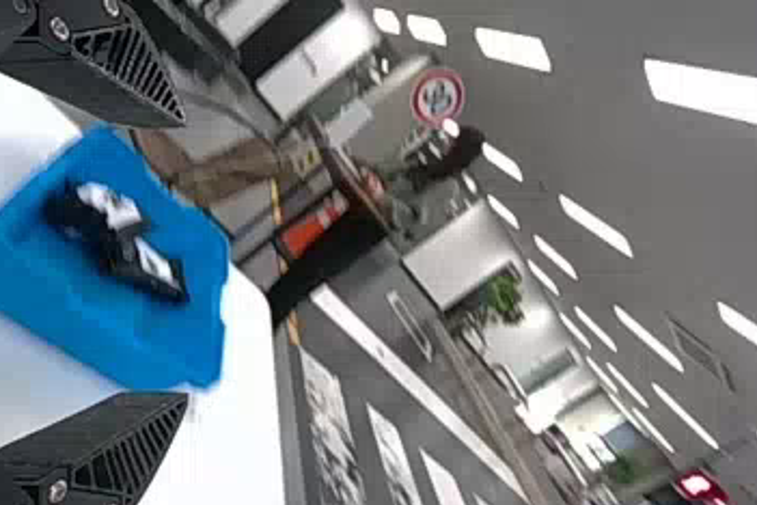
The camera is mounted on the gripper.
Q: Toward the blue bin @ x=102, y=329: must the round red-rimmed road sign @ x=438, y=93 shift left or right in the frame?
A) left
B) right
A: A) left
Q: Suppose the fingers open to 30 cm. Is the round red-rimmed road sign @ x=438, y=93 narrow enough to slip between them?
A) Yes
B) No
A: B) No
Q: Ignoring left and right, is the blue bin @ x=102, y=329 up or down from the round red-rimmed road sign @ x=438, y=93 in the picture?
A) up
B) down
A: B) down
